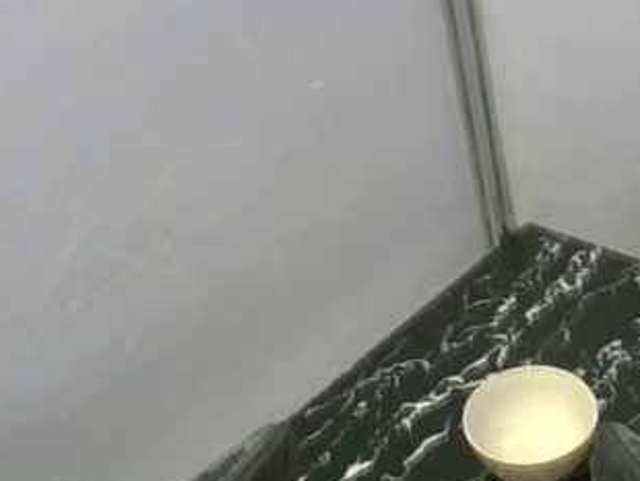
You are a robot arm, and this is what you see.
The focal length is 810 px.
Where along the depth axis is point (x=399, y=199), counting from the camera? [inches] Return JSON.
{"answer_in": 35.8}

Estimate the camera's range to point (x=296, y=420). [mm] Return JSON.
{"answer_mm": 825}

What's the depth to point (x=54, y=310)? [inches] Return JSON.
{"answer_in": 27.5}

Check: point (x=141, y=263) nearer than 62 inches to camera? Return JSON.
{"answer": true}

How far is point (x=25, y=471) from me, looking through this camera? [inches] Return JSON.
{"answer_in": 28.3}

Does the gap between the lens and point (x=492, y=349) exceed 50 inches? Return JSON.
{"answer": false}

